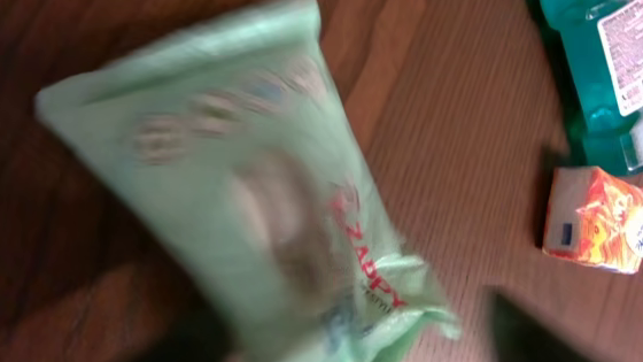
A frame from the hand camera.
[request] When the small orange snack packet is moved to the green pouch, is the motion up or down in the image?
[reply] up
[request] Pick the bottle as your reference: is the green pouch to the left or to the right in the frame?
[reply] left
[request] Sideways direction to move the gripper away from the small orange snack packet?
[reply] left
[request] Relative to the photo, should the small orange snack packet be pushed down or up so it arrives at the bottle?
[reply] up
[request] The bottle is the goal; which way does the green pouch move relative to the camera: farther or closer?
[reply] farther
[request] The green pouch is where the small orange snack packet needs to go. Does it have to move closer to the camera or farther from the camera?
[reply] closer
